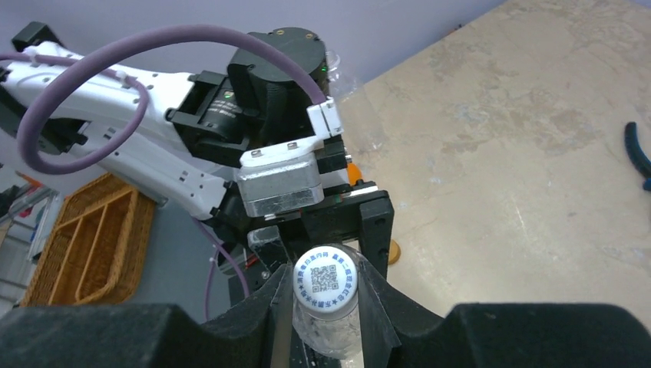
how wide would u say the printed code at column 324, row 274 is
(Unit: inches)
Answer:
About 0.4 inches
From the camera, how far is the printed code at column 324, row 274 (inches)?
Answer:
About 5.6 inches
